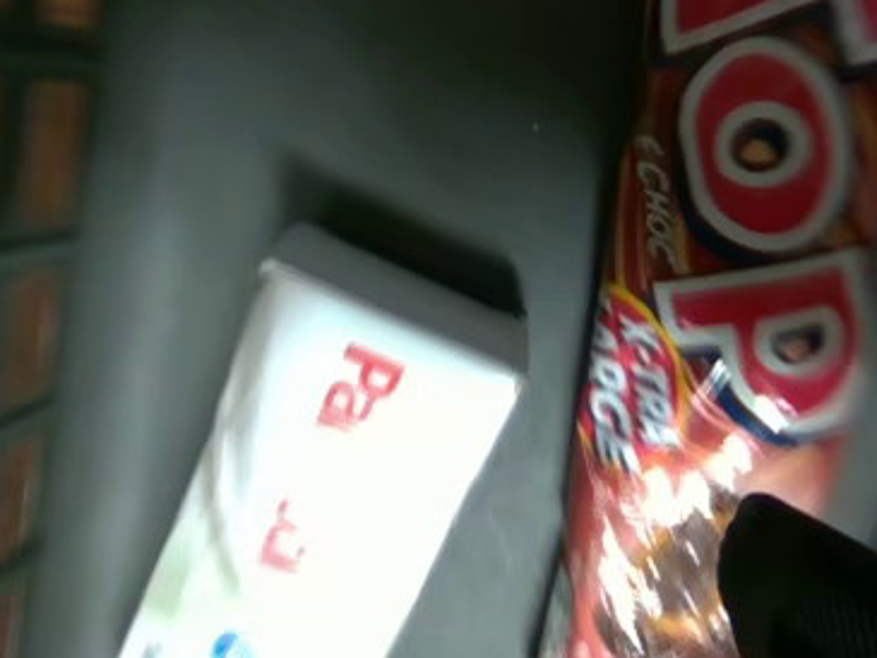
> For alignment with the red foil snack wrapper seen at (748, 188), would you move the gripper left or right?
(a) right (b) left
a
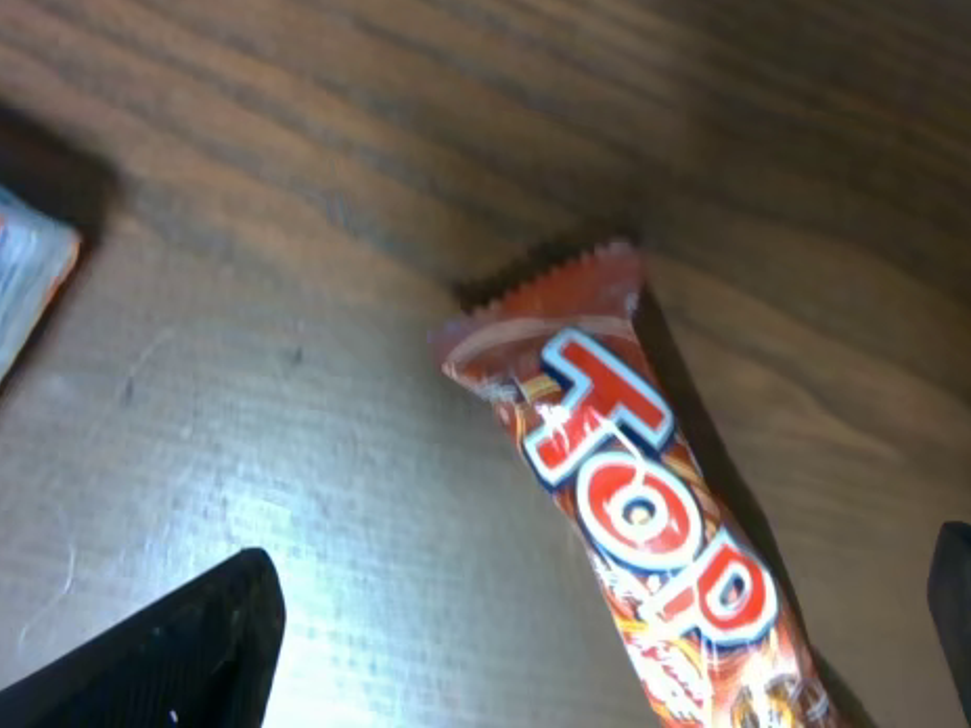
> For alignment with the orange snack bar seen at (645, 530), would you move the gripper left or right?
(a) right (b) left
a
